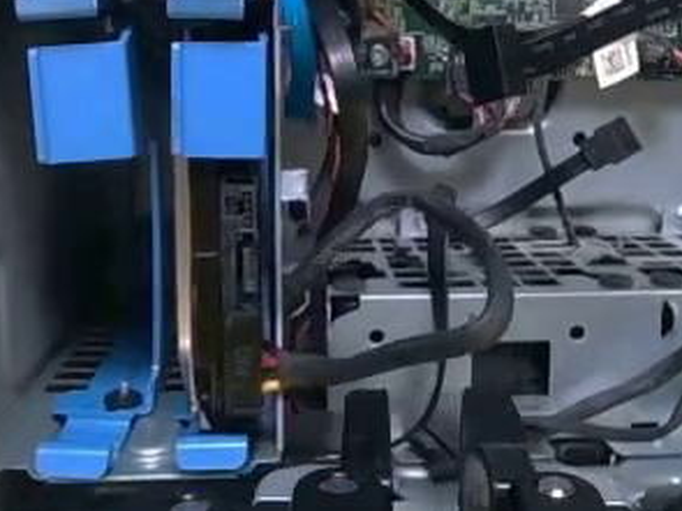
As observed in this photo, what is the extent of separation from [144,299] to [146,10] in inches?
6.01

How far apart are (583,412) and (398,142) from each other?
0.399 feet

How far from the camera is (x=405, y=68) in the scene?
0.334 meters

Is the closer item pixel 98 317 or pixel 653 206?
pixel 98 317

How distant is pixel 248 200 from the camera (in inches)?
8.35

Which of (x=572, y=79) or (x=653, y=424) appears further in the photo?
(x=572, y=79)

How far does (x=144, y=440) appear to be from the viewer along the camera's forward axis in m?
0.234

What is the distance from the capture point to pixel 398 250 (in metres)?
0.328

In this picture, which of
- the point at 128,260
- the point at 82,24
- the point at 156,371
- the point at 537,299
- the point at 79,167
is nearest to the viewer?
the point at 82,24

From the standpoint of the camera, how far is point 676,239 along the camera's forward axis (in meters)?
0.356

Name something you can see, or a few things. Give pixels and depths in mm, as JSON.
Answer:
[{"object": "perforated bracket", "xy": [609, 255], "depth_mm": 326}]

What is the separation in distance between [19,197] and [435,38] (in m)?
0.164

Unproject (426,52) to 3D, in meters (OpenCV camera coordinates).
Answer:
(0.032, -0.076, 0.335)

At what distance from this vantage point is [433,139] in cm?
33.5

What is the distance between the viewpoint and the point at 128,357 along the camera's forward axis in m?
0.281

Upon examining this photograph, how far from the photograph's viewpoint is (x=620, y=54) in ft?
1.099

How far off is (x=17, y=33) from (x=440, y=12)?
158 mm

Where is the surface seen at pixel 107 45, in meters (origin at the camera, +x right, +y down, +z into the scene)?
(-0.051, -0.046, 0.198)
